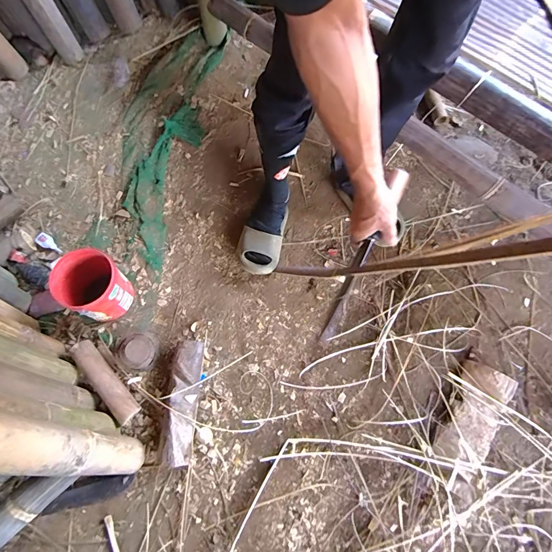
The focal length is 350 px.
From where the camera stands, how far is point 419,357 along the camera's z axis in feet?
2.949

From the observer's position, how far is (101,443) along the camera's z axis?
24.25 inches

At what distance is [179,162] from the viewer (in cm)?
102.9

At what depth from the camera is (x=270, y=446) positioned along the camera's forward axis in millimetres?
824

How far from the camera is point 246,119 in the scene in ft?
3.585

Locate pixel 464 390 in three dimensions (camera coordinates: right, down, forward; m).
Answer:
(0.437, 0.268, 0.860)

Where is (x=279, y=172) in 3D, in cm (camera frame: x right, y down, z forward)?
(0.5, -24.4, 82.4)

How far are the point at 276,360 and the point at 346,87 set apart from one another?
2.182 feet

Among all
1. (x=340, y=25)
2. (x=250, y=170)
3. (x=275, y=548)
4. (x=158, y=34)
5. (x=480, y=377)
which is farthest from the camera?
(x=158, y=34)

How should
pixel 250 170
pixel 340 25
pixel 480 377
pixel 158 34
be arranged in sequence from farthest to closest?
pixel 158 34 > pixel 250 170 > pixel 480 377 > pixel 340 25

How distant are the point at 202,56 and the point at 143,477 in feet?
4.059

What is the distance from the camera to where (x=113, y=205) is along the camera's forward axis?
38.39 inches

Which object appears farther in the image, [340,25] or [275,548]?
[275,548]

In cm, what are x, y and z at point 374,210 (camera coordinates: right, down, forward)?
(14.5, -9.9, 53.5)

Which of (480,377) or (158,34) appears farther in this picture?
(158,34)

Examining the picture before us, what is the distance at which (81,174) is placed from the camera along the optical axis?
100.2 cm

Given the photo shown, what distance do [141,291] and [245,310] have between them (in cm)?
27.9

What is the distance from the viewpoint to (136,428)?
812 millimetres

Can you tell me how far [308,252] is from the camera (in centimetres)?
98.8

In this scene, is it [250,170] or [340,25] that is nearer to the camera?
[340,25]

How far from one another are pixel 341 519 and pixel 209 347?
1.599ft

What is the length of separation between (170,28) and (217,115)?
1.200 feet

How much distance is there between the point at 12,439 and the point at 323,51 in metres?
0.563
